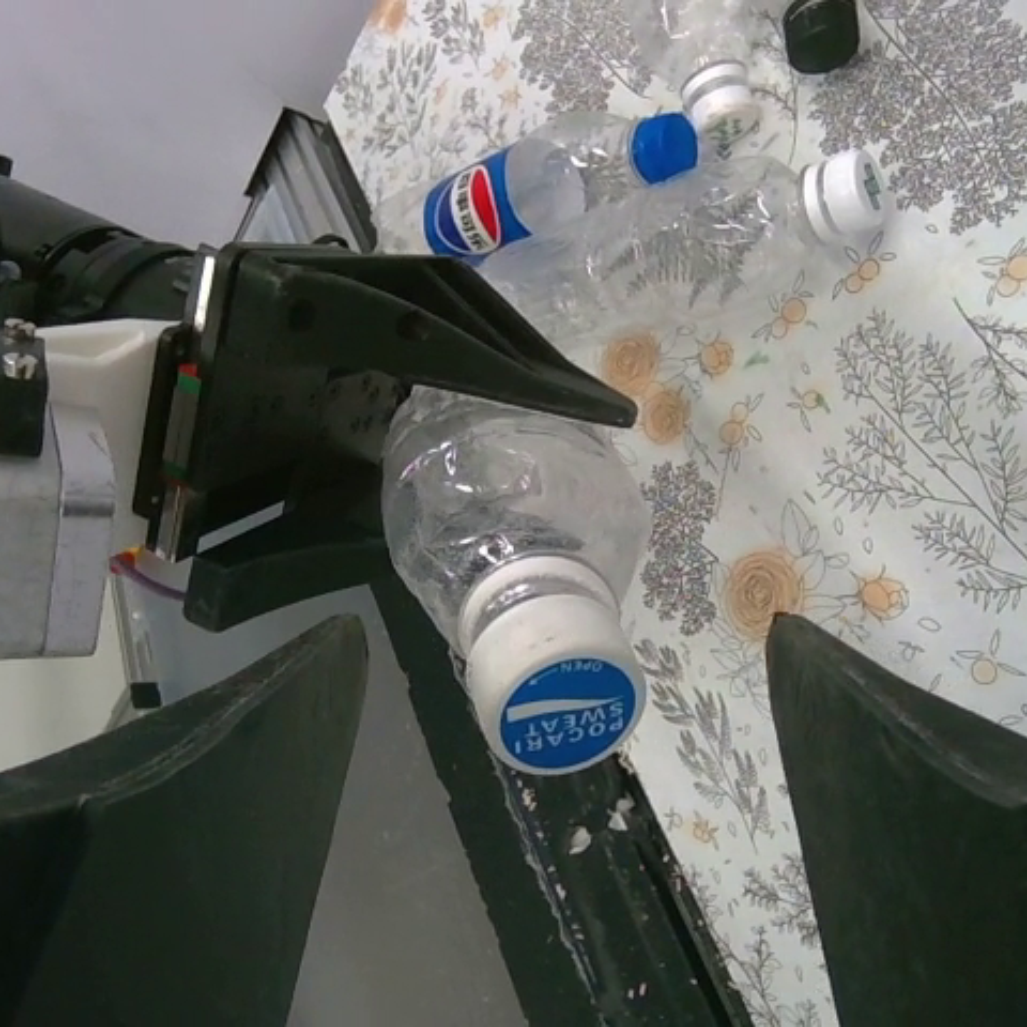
Between the blue-labelled bottle at (580, 161) and the white bottle cap at (557, 683), the one that comes first in depth is the white bottle cap.
The true width of the white bottle cap at (557, 683) is 2.8 centimetres.
The blue cap at (662, 140) measures 3.4 centimetres across.
Taking depth into account, the white bottle cap at (557, 683) and the blue-labelled bottle at (580, 161) are 34.6 centimetres apart.
From where the picture was taken, the blue cap at (662, 140) is about 38.6 centimetres away.
